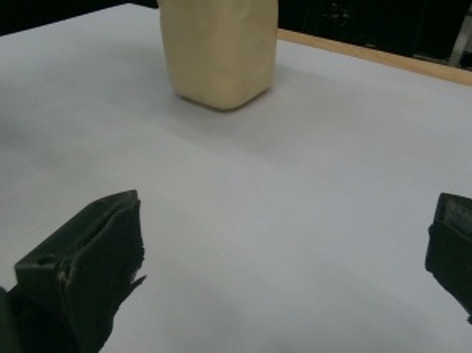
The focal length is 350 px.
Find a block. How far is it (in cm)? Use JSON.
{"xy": [221, 50], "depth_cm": 27.2}
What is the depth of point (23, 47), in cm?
45.2
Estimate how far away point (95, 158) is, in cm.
26.5
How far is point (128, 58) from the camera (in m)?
0.42
